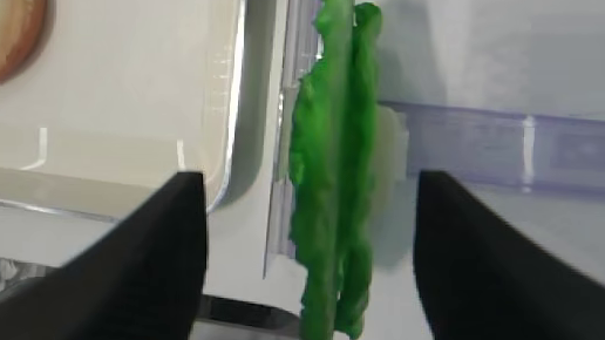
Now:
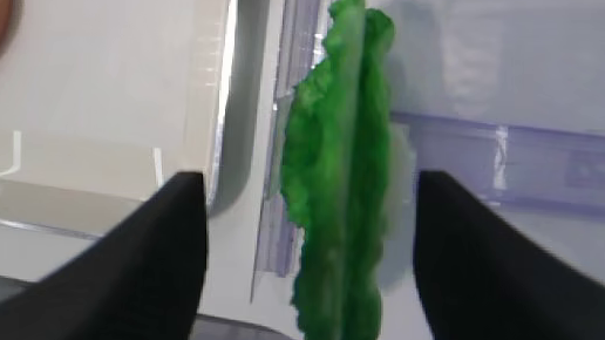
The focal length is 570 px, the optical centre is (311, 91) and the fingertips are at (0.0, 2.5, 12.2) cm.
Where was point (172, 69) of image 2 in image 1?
[189, 66]
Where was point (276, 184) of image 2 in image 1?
[284, 169]
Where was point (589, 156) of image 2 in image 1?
[575, 139]
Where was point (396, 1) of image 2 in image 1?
[391, 1]
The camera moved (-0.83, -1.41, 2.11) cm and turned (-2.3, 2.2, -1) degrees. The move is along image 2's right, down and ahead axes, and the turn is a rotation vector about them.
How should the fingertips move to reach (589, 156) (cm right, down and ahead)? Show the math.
In image 1: (575, 139)
Lens distortion: small
Without the rotation = (575, 139) rotated by (2.3, -2.2, 1) degrees = (548, 120)
Parallax in x = 548 − 589 = -41 px
Pixels from centre = 548 − 311 = 237 px
Depth = (focal length × move right − pixels from centre × move ahead) ÷ parallax = (570 × (-0.83) − 237 × 2.11) ÷ (-41) = (-473.1 − 500.07) ÷ (-41) = -973.17 ÷ (-41) = 23.7 cm
Right of the camera ≈ 11.4 cm
Down from the camera ≈ 2.7 cm
From the fingertips = (right, down, depth) − fingertips = (11.4, 2.7, 23.7) − (0.0, 2.5, 12.2) = (11.4, 0.2, 11.5) cm
Between the fingers? no
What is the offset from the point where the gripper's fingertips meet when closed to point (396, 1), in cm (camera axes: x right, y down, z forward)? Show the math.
In image 1: (391, 1)
Lens distortion: small
Without the rotation = (391, 1) rotated by (2.3, -2.2, 1) degrees = (371, -21)
Parallax in x = 371 − 396 = -25 px
Pixels from centre = 371 − 311 = 60 px
Depth = (focal length × move right − pixels from centre × move ahead) ÷ parallax = (570 × (-0.83) − 60 × 2.11) ÷ (-25) = (-473.1 − 126.6) ÷ (-25) = -599.7 ÷ (-25) = 24.0 cm
Right of the camera = (x − centre x) × depth ÷ focal length = (396 − 311) × 24.0 ÷ 570 = 3.6 cm
Down from the camera = (y − centre y) × depth ÷ focal length = (1 − 91) × 24.0 ÷ 570 = -3.8 cm
From the fingertips = (right, down, depth) − fingertips = (3.6, -3.8, 24.0) − (0.0, 2.5, 12.2) = (3.6, -6.3, 11.8) cm
Between the fingers? no
